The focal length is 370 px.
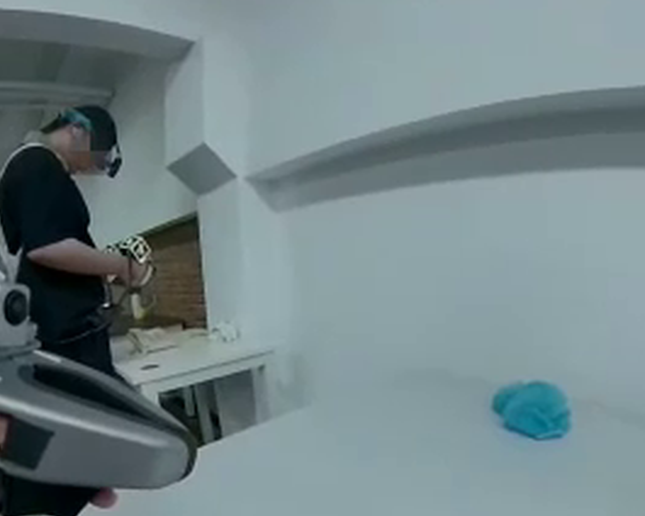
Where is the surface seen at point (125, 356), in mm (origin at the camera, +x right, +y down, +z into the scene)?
(-825, 366, 1399)

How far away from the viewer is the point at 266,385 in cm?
148.2

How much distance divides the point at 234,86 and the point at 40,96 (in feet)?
7.95

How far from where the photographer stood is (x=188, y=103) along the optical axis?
1.66 meters

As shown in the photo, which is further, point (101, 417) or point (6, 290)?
point (6, 290)

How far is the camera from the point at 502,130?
40.47 inches

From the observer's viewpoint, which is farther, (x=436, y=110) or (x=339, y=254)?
(x=339, y=254)

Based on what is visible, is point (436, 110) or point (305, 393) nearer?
point (436, 110)

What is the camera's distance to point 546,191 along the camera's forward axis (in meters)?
0.94

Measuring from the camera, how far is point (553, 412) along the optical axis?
22.10 inches

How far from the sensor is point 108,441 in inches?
4.68

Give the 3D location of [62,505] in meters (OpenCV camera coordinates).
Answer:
(-0.140, 0.116, 0.139)

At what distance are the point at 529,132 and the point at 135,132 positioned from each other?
277.4 centimetres

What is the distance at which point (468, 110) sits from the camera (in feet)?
3.21

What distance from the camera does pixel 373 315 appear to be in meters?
1.31

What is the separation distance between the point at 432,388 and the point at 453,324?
290mm

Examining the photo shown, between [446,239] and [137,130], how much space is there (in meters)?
2.59
